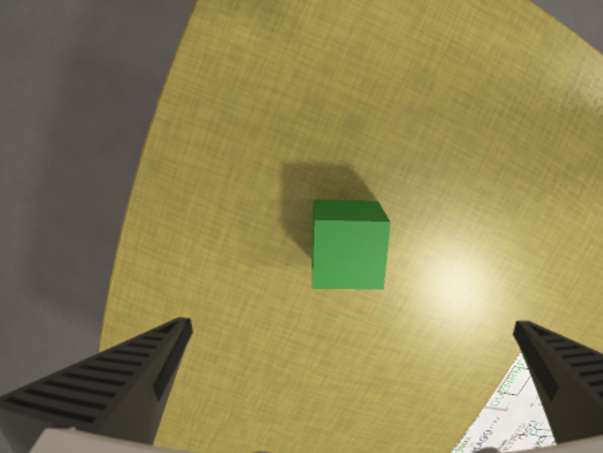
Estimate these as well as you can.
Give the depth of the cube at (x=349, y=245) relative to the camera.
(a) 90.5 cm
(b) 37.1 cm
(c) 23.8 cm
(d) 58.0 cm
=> c
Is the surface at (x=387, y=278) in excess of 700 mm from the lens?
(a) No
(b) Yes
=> a
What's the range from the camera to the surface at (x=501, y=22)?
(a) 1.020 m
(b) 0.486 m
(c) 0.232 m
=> c
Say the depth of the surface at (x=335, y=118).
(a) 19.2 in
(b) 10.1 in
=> b
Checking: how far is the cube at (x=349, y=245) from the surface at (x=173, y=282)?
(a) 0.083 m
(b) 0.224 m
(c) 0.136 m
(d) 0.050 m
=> c
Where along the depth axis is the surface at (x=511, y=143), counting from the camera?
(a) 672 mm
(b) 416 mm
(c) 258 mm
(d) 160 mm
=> c
